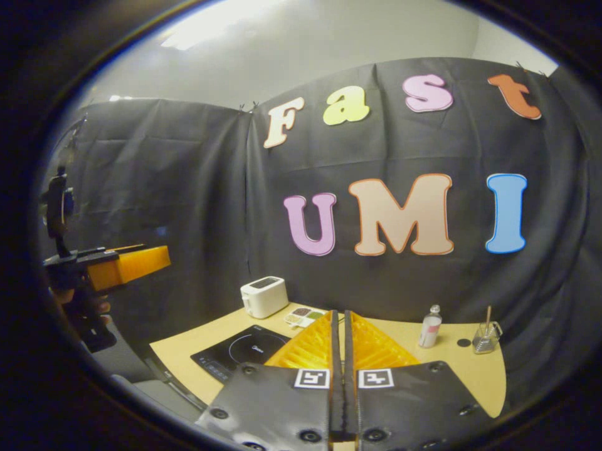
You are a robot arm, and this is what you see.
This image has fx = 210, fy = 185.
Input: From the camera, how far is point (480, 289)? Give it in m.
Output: I'd estimate 0.469 m.
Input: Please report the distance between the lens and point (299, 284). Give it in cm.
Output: About 94.9 cm from the camera.
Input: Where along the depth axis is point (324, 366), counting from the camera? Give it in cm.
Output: I'd say 7.1 cm.
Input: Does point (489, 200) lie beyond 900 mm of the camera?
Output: No
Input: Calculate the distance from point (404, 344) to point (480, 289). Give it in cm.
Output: Roughly 36.2 cm.
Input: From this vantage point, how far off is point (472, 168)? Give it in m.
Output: 0.457 m or so.
